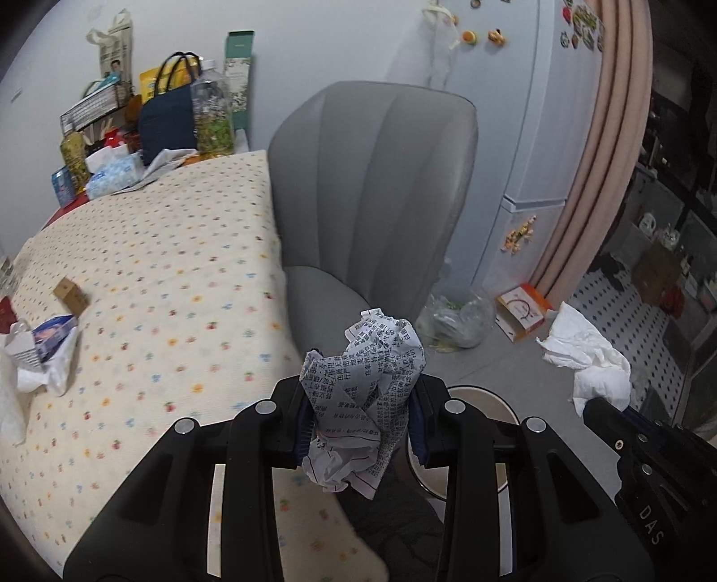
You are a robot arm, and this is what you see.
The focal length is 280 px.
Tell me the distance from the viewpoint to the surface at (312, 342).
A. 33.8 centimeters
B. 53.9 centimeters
B.
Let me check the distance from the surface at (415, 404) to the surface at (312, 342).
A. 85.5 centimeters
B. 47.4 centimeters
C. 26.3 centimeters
B.
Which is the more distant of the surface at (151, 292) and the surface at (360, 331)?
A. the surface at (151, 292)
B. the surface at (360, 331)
A.
